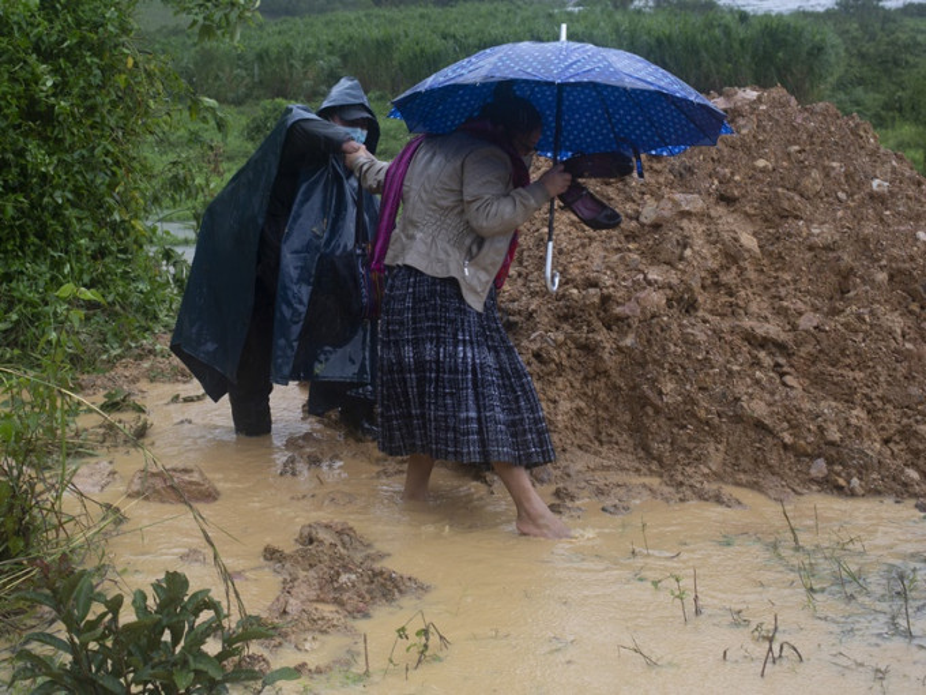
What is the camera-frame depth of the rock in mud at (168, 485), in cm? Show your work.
Edge pixels: (127, 489), (218, 490)
Real span across the line of sight ≈ 34.9 cm
Span in pixels = sqrt((218 - 127)^2 + (490 - 489)^2) = 91 px
Focal length ≈ 1060 px
Distance = focal length * real span / span in pixels = 1060 * 34.9 / 91 = 406.5 cm
